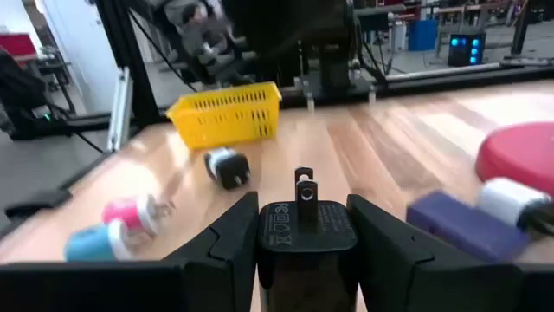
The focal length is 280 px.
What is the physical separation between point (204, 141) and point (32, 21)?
457.0 cm

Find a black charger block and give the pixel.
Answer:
(303,226)

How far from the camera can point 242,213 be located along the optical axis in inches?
3.35

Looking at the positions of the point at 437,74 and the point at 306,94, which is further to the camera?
the point at 437,74

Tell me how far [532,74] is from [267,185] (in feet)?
1.745

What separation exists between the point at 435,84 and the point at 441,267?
0.538m

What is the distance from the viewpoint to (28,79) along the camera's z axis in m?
0.500

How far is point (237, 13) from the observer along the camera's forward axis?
0.539 ft

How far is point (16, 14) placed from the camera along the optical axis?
332.8cm

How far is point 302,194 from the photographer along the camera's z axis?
9.0cm

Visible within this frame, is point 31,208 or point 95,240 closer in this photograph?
point 95,240

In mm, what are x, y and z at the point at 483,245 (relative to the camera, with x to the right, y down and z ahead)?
(120, 51, 163)

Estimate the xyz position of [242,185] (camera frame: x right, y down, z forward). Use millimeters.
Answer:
(-36, 28, 292)

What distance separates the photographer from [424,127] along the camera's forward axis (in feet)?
1.199

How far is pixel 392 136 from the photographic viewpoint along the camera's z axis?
354 mm

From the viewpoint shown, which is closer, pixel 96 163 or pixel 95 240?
pixel 95 240

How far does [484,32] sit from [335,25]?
4.517 meters

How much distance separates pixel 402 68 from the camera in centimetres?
402.0
